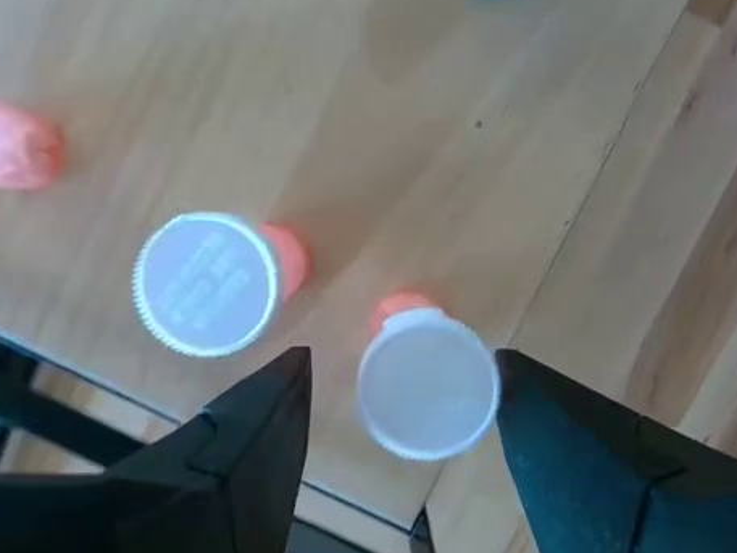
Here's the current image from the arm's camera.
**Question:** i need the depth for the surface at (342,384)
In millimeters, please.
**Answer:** Its depth is about 157 millimeters.

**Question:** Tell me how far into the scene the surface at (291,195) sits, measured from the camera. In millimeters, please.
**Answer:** 151 millimeters from the camera.

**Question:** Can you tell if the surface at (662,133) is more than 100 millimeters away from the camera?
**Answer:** Yep.

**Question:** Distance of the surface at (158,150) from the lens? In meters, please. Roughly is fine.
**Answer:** Approximately 0.15 meters.

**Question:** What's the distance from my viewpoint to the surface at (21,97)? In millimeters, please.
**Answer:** Around 150 millimeters.

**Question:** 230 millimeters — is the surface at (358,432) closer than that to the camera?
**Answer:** Yep.

